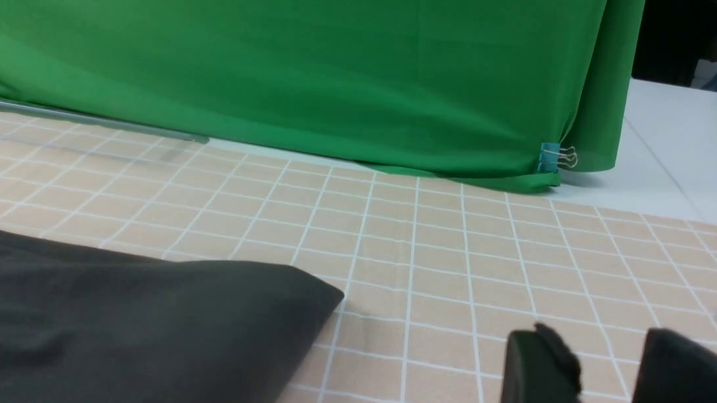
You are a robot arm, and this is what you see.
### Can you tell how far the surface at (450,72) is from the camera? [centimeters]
60.1 cm

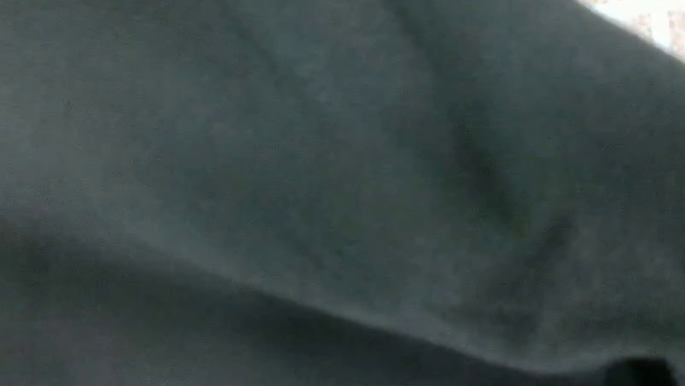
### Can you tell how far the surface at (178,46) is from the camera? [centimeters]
12.9 cm

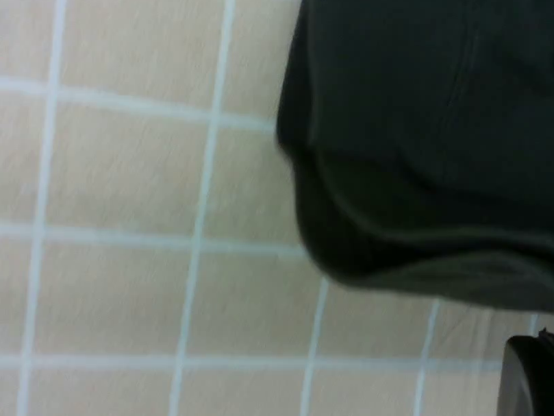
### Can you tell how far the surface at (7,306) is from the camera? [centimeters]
20.4 cm

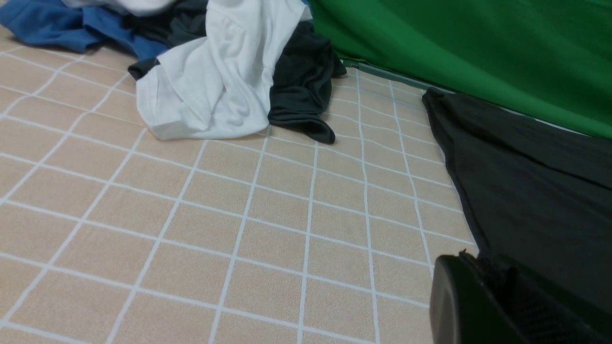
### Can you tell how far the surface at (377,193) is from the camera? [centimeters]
39.2 cm

